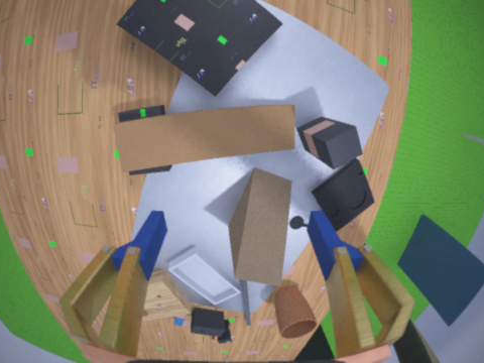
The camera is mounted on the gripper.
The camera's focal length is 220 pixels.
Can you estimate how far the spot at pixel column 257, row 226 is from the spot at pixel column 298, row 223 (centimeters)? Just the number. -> 11.7
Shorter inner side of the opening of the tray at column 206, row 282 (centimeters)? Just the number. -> 5.8
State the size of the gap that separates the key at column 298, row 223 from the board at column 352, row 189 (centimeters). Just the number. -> 2.5
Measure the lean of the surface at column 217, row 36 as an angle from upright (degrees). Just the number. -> 90
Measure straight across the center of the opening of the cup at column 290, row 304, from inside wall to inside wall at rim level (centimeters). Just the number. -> 7.4
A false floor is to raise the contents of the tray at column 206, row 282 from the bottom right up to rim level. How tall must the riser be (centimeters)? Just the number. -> 1.6
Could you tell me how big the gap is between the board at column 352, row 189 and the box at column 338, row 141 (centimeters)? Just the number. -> 6.3
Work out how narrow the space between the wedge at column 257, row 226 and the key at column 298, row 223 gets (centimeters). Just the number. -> 3.3
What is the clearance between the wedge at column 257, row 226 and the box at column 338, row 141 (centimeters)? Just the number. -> 5.4
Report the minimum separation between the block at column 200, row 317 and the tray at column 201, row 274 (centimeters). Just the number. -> 5.0
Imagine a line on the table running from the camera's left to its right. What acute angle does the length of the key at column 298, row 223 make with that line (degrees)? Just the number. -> 17
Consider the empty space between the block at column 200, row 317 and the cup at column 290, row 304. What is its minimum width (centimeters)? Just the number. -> 11.6
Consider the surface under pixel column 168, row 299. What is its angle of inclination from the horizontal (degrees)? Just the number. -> 1
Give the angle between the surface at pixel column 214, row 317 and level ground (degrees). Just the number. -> 90
